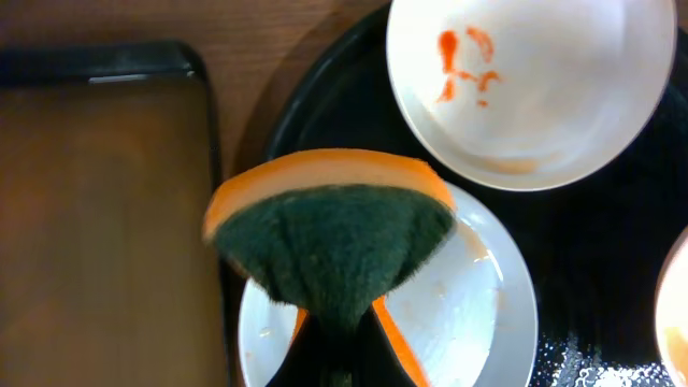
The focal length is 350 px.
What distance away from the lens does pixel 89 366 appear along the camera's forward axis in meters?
0.236

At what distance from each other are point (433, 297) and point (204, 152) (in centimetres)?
19.1

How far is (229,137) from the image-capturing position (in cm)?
25.1

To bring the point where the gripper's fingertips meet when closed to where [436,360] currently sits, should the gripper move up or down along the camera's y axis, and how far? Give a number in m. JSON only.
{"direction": "down", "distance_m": 0.079}

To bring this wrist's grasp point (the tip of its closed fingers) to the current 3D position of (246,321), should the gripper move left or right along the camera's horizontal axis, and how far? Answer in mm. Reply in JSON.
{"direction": "left", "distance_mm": 61}

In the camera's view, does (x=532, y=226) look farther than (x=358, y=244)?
Yes

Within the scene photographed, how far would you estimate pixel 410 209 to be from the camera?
7.5 cm

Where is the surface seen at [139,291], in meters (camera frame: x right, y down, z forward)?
(-0.143, 0.068, 0.241)

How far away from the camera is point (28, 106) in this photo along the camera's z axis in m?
0.247

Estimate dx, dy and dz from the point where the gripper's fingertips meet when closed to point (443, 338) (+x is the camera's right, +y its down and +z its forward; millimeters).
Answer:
(68, 64, 142)

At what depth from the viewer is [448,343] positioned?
0.777 feet

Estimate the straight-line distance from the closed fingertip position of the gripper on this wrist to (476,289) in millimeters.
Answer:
176

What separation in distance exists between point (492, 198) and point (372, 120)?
10.5 cm

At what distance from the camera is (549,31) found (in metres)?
0.251

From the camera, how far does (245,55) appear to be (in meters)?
0.257

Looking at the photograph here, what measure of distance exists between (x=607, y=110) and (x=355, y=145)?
0.613 ft

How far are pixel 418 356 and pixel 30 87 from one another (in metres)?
0.333

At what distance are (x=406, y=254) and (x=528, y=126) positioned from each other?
0.221 metres

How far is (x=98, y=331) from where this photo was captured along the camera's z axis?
0.238 m

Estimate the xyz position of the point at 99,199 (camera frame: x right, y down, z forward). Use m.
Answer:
(-0.174, 0.004, 0.244)

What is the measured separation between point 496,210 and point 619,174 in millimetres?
99

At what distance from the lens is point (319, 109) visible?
0.248 metres

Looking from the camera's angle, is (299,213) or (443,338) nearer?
(299,213)

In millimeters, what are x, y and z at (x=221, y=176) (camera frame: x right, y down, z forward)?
(-88, -12, 248)

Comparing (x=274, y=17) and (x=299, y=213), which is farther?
(x=274, y=17)
